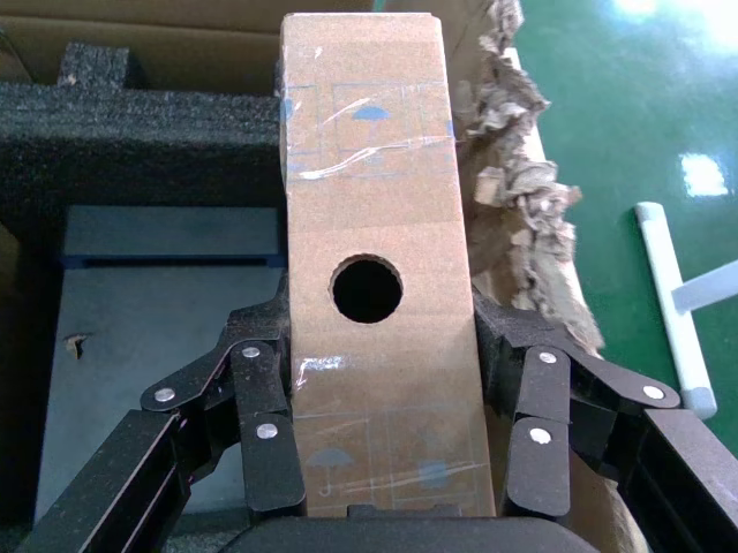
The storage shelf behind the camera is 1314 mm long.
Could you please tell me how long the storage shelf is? The storage shelf is 1314 mm long.
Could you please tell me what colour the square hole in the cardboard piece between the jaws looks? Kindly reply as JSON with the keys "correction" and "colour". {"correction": "The hole is round, not square.", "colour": "black"}
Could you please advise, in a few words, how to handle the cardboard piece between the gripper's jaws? Grip its sides gently, without crushing.
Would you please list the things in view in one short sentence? I can see a taped cardboard piece, black gripper jaws, dark foam, a grey panel, a torn cardboard edge, a green floor and a white tubular object.
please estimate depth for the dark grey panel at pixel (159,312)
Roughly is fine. 0.36m.
